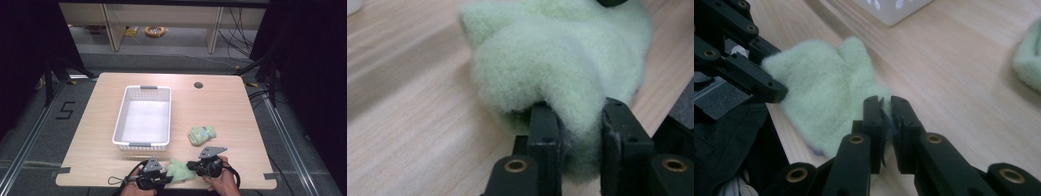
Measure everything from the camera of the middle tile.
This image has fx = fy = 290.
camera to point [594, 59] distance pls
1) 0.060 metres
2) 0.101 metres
2
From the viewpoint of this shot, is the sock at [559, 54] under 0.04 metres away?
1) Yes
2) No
2
